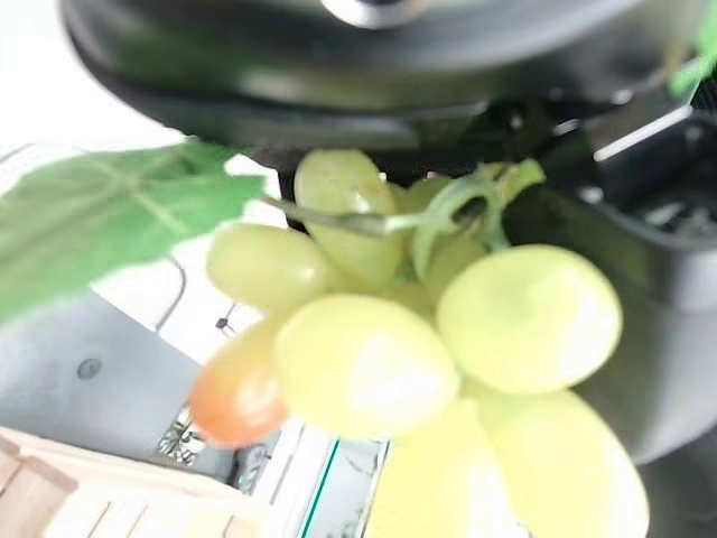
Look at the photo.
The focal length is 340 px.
At what distance from the camera does point (x=133, y=448) appear?
A: 43.9 centimeters
B: 25.9 centimeters
=> A
Report the point-to-point distance between point (x=133, y=448) and point (x=657, y=47).
A: 32.9 centimeters
B: 58.1 centimeters
=> B
Tell me how far it is between point (x=678, y=130) and point (x=346, y=25).
A: 5.4 centimeters
B: 9.0 centimeters
=> B
Find the distance between point (x=676, y=116) and the camera.
A: 4.1 centimeters
B: 8.3 centimeters
=> B
